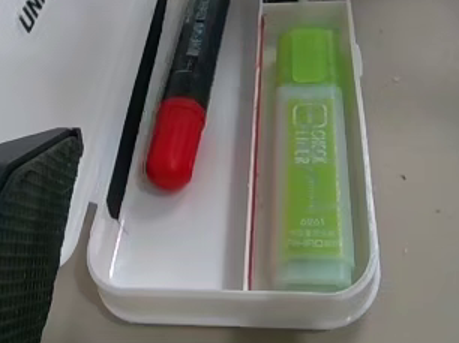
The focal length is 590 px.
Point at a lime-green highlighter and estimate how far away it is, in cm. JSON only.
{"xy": [311, 208], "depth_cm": 18.0}
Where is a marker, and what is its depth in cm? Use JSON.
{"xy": [182, 114], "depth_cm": 21.1}
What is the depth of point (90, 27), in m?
0.223
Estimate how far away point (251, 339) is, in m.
0.167
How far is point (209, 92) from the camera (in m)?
0.226
